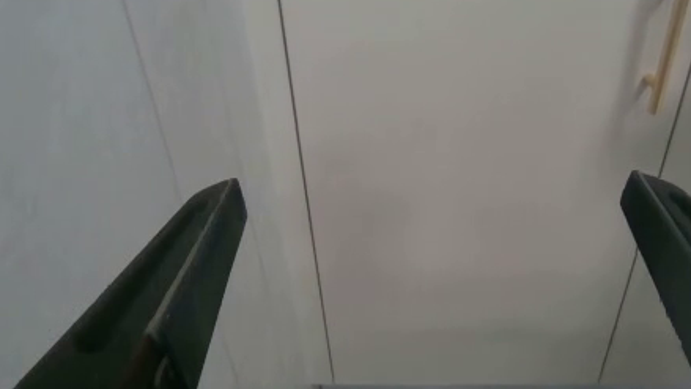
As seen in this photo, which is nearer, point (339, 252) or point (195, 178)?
point (195, 178)

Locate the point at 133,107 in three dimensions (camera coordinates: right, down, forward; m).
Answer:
(-0.123, -0.050, 0.316)

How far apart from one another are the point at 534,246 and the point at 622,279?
0.14 metres

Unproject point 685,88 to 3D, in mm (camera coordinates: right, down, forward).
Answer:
(353, -110, 503)

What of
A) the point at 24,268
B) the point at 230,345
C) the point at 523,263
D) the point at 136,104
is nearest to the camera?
the point at 24,268

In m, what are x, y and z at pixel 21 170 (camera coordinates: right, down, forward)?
(-0.135, -0.010, 0.230)

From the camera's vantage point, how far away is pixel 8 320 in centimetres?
21.9

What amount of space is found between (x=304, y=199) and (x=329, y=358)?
285mm

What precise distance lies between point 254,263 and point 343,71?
217mm

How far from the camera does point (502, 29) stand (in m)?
0.49

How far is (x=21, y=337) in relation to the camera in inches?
8.83

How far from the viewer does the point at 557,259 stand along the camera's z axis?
634mm

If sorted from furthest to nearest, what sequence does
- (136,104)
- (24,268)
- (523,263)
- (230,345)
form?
(523,263) → (230,345) → (136,104) → (24,268)

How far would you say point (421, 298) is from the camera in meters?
0.69

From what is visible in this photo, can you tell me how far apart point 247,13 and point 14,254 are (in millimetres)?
356

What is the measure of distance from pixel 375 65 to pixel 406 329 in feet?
1.27

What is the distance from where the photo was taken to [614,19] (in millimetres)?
477

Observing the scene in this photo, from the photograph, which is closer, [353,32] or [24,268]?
[24,268]

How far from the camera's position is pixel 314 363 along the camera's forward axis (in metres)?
0.78

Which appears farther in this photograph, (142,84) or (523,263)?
(523,263)

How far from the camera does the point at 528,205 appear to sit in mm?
595

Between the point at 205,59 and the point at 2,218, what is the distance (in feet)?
0.78

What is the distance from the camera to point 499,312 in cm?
69.2
